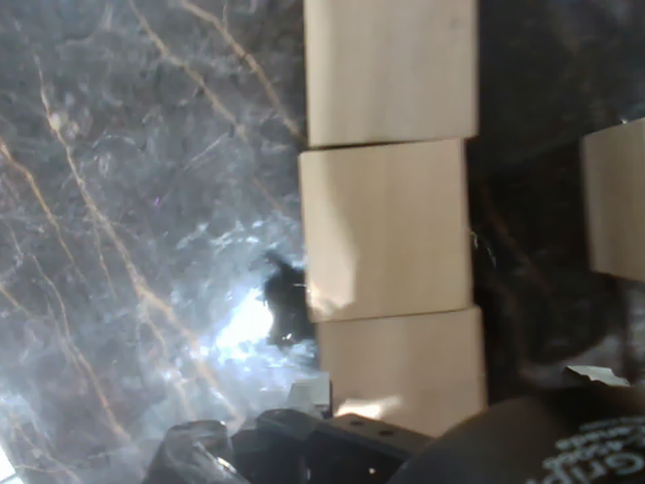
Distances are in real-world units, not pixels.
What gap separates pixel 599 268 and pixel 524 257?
3.2 centimetres

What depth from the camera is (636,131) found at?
22.1 cm

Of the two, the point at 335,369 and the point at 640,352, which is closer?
the point at 335,369

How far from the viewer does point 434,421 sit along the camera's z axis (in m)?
0.219

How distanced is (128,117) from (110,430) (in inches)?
5.50

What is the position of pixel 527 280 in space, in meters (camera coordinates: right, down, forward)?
(0.092, 0.017, 0.273)

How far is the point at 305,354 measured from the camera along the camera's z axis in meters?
0.275

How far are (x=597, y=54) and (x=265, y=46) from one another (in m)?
0.146

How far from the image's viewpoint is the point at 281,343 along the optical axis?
0.274m

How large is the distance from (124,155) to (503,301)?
0.181 m

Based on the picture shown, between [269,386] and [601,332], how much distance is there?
0.500 ft

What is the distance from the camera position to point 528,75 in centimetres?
26.7

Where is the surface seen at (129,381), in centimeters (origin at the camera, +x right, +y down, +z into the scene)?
(-8.6, 6.2, 27.5)

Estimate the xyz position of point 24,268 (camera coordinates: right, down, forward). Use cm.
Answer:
(-13.1, 1.2, 27.3)

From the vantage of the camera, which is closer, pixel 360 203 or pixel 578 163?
pixel 360 203

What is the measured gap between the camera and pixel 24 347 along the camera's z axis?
0.901ft

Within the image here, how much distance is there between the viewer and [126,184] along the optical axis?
27.1 centimetres

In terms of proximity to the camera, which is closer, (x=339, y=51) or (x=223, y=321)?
(x=339, y=51)

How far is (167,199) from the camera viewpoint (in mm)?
271

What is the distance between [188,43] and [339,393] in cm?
16.1

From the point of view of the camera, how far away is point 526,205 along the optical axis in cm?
27.1
